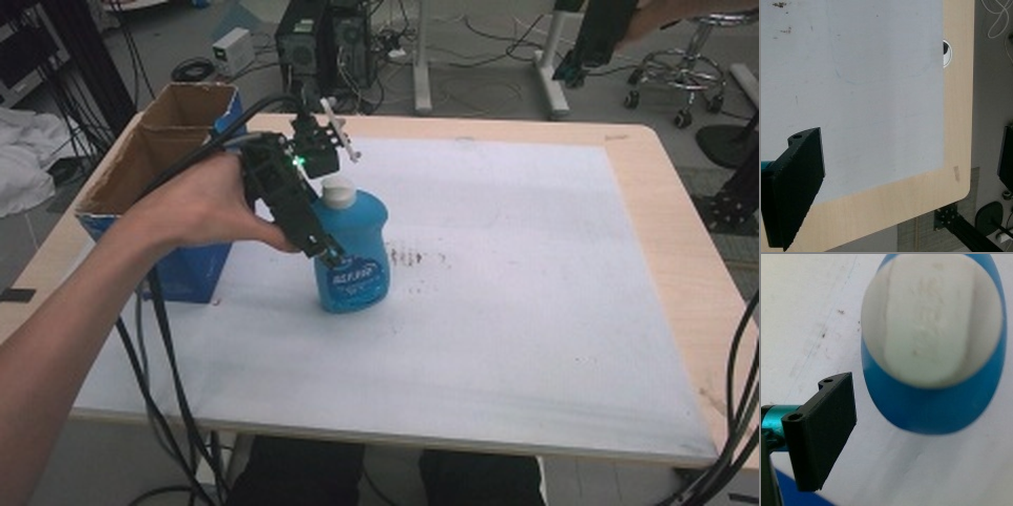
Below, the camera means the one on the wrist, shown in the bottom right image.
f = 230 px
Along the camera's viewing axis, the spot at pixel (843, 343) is 0.258 metres out.
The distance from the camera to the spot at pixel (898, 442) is 0.244 metres.
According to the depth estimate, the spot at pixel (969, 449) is 0.227 metres from the camera.
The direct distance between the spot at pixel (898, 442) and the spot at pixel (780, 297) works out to 0.207 metres.
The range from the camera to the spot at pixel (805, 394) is 0.267 metres.
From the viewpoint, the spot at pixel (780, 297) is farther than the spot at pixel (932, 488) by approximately 0.040 metres.
